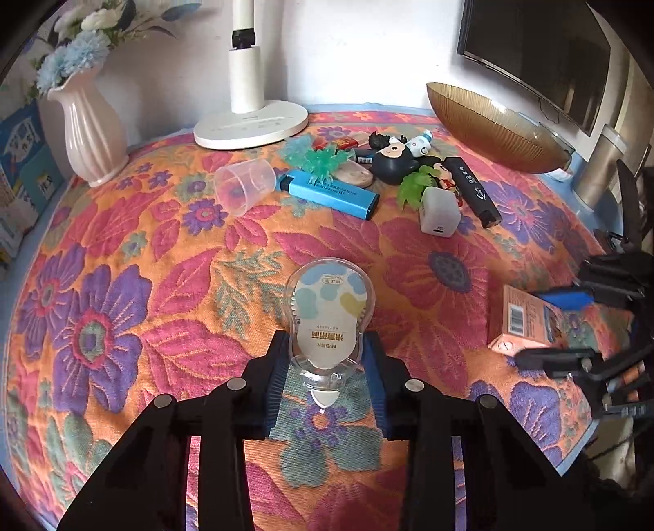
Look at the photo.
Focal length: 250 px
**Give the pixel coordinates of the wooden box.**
not found

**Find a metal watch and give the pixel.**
metal watch not found

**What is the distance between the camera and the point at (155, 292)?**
13.7 centimeters

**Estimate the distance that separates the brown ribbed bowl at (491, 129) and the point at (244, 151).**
29.6 centimeters

